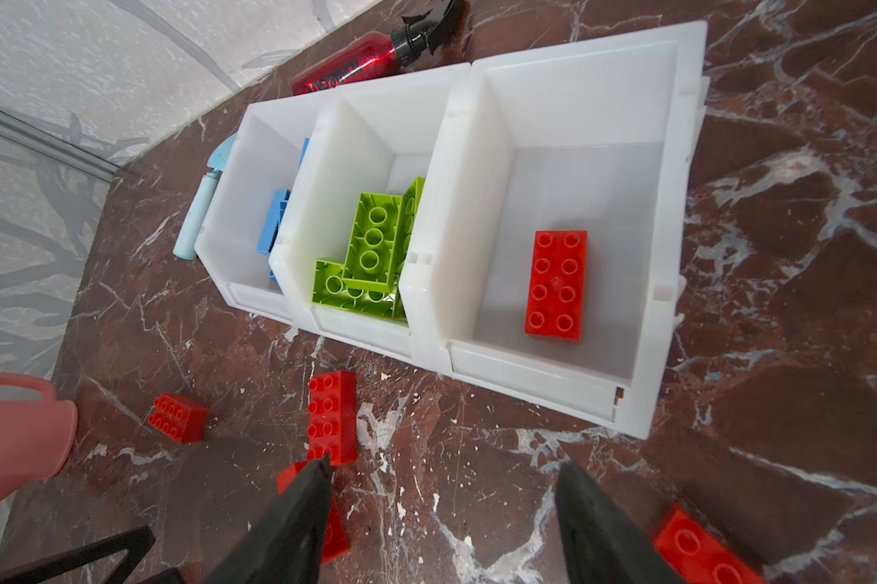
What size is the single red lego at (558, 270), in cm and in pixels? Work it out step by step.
Physical size ≈ 6.3 cm
Edge pixels: (552, 337), (563, 230)
Size in pixels = √((563 - 552)² + (337 - 230)²) = 108 px
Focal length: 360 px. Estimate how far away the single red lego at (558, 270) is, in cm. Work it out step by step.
Depth = focal length × physical size / size in pixels = 360 × 6.3 / 108 = 21.0 cm
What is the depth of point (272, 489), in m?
0.303
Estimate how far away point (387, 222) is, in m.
0.253
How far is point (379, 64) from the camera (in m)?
0.345
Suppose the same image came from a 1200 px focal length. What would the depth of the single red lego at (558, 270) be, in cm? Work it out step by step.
Depth = focal length × physical size / size in pixels = 1200 × 6.3 / 108 = 70.0 cm
